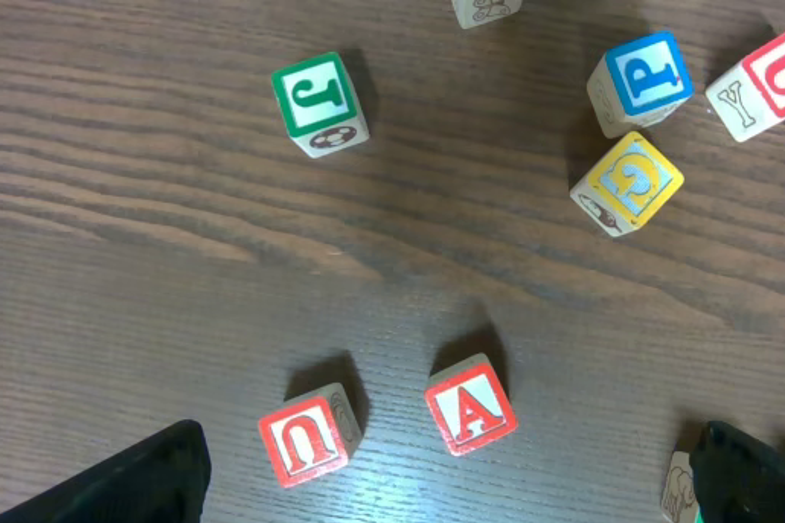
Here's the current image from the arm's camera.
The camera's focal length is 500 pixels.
If the picture were mirrored top-to-bottom, would the wooden cube at [630, 183] then sit nearer the top edge than the block at [782, 77]? Format: JSON
Answer: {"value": "yes"}
Drawing a vertical divider line midway between the wooden cube at [630, 183] and the block at [782, 77], which side of it is the block at [782, 77] on, left or right? Format: JSON
Answer: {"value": "right"}
If I tell you to grab whichever is farther right in the image, which do you take, the wooden cube at [630, 183] or the block at [782, 77]? Format: JSON
Answer: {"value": "the block"}
